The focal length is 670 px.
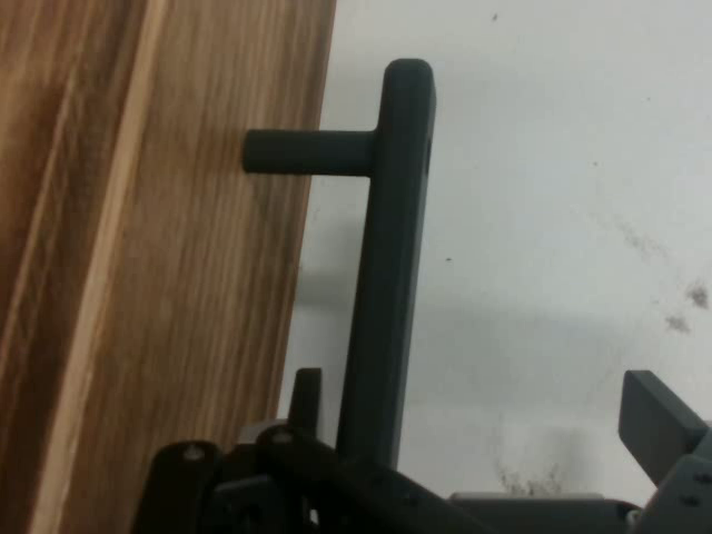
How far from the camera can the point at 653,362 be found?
0.23 meters

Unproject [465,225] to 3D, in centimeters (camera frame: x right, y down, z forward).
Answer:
(4.1, -1.6, 25.6)

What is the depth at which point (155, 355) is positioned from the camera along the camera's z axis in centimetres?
16.4

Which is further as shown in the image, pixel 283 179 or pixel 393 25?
pixel 393 25

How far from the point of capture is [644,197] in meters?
0.24

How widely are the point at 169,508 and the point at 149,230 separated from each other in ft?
0.24

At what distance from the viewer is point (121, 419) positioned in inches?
6.01

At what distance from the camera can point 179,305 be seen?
17.4 centimetres

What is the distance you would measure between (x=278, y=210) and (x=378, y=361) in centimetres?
8.6

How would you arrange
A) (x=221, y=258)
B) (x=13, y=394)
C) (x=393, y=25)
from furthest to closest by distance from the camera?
(x=393, y=25), (x=221, y=258), (x=13, y=394)

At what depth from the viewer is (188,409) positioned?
0.18 m

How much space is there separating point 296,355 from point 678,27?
0.19 m

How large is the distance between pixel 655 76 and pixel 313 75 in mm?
130

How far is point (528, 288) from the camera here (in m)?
0.24

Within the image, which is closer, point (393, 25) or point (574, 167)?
point (574, 167)

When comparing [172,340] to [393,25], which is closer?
[172,340]

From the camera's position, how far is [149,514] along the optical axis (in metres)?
0.10

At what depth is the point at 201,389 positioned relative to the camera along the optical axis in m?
0.19

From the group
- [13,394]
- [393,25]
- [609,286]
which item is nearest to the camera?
[13,394]

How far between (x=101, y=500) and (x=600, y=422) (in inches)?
6.26

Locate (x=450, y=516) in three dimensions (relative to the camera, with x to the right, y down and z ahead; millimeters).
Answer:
(14, 36, 98)

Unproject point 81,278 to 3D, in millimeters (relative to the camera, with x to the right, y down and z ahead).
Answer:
(-57, 3, 140)

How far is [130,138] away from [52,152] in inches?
0.73
